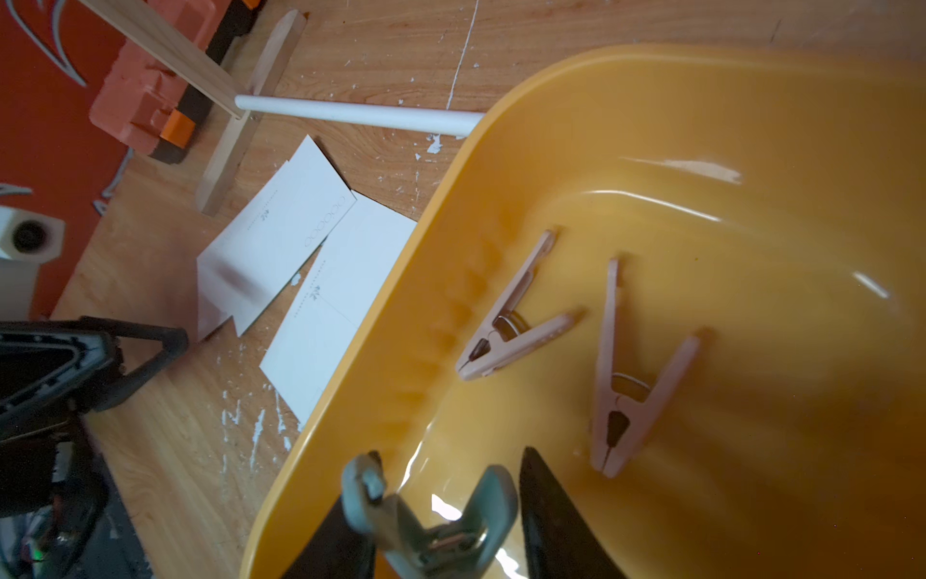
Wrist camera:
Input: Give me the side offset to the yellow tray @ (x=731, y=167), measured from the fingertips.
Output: Approximately 10.0 cm to the right.
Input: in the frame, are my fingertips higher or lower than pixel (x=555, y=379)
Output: The fingertips are lower in the frame.
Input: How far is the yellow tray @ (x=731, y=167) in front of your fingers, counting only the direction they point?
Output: Something like 6.1 cm.
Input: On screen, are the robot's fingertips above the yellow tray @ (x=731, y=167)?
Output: No.
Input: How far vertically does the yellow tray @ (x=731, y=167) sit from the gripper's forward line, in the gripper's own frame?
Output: Around 7.0 cm up, I think.
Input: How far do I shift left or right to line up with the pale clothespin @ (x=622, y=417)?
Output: Estimate: 6.5 cm to the right.
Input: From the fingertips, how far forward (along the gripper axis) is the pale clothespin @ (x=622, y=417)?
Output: Something like 2.9 cm.
